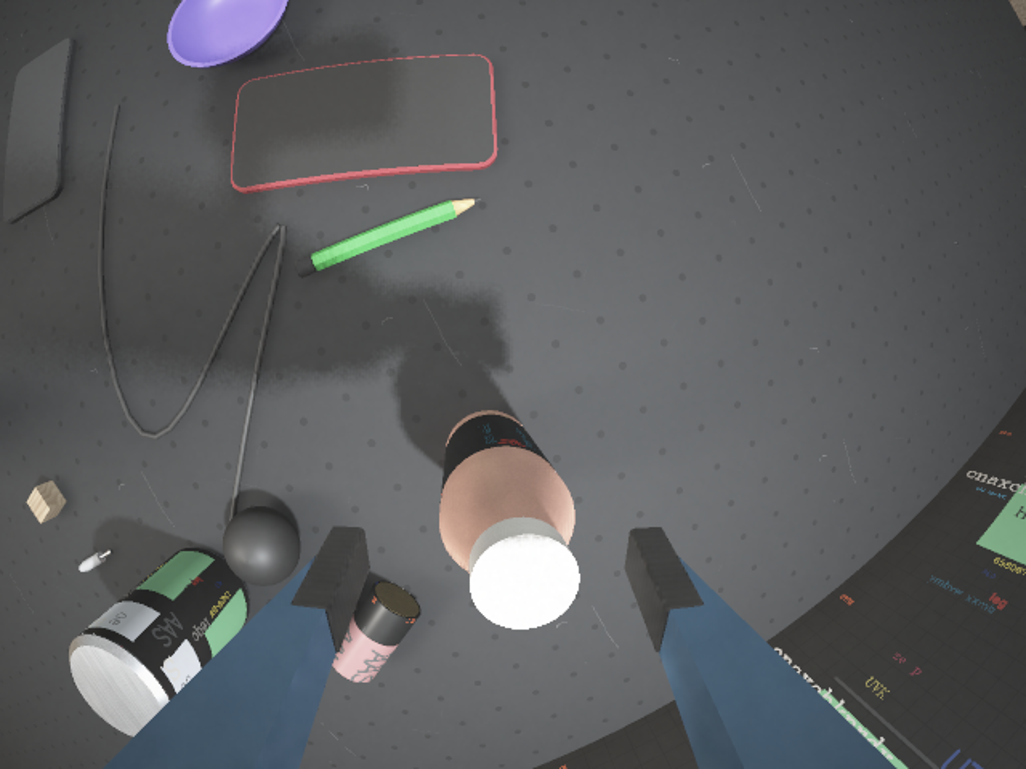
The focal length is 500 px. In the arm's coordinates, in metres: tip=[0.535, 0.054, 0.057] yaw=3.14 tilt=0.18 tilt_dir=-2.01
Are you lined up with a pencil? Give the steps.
Pencil: pixel (382, 236)
Spot straight below the gripper: (496, 548)
Error right in the image ~ -0.051 m
Error up in the image ~ 0.110 m
Image right, in the arm's axes = (cos(yaw), sin(yaw)) = (cos(3.14), sin(3.14)) = (-1.000, 0.002)
Image up, in the arm's axes = (-sin(yaw), cos(yaw)) = (-0.002, -1.000)
Move = error right * image right + error up * image up = -0.051 * (-1.000, 0.002) + 0.110 * (-0.002, -1.000) = (0.051, -0.110) m
Target = tip + move = (0.535, 0.054) + (0.051, -0.110) = (0.586, -0.056) m
Length of the move = sqrt(0.051**2 + (-0.110)**2) = 0.121 m
Lined up (within 0.02 m)? 0.121 >= 0.02, so no
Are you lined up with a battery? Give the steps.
Battery: pixel (375, 632)
Spot straight below the gripper: (496, 548)
Error right in the image ~ -0.059 m
Error up in the image ~ -0.110 m
Image right, in the arm's axes = (cos(yaw), sin(yaw)) = (cos(3.14), sin(3.14)) = (-1.000, 0.002)
Image up, in the arm's axes = (-sin(yaw), cos(yaw)) = (-0.002, -1.000)
Move = error right * image right + error up * image up = -0.059 * (-1.000, 0.002) + (-0.110) * (-0.002, -1.000) = (0.059, 0.110) m
Target = tip + move = (0.535, 0.054) + (0.059, 0.110) = (0.594, 0.164) m
Length of the move = sqrt(0.059**2 + 0.110**2) = 0.125 m
Lined up (within 0.02 m)? 0.125 >= 0.02, so no
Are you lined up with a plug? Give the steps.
Plug: pixel (93, 561)
Spot straight below the gripper: (496, 548)
Error right in the image ~ -0.280 m
Error up in the image ~ -0.097 m
Image right, in the arm's axes = (cos(yaw), sin(yaw)) = (cos(3.14), sin(3.14)) = (-1.000, 0.002)
Image up, in the arm's axes = (-sin(yaw), cos(yaw)) = (-0.002, -1.000)
Move = error right * image right + error up * image up = -0.280 * (-1.000, 0.002) + (-0.097) * (-0.002, -1.000) = (0.280, 0.096) m
Target = tip + move = (0.535, 0.054) + (0.280, 0.096) = (0.815, 0.150) m
Length of the move = sqrt(0.280**2 + 0.096**2) = 0.296 m
Lined up (within 0.02 m)? 0.296 >= 0.02, so no
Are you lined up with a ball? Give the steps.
Ball: pixel (262, 545)
Spot straight below the gripper: (496, 548)
Error right in the image ~ -0.116 m
Error up in the image ~ -0.053 m
Image right, in the arm's axes = (cos(yaw), sin(yaw)) = (cos(3.14), sin(3.14)) = (-1.000, 0.002)
Image up, in the arm's axes = (-sin(yaw), cos(yaw)) = (-0.002, -1.000)
Move = error right * image right + error up * image up = -0.116 * (-1.000, 0.002) + (-0.053) * (-0.002, -1.000) = (0.116, 0.053) m
Target = tip + move = (0.535, 0.054) + (0.116, 0.053) = (0.651, 0.107) m
Length of the move = sqrt(0.116**2 + 0.053**2) = 0.128 m
Lined up (within 0.02 m)? 0.128 >= 0.02, so no
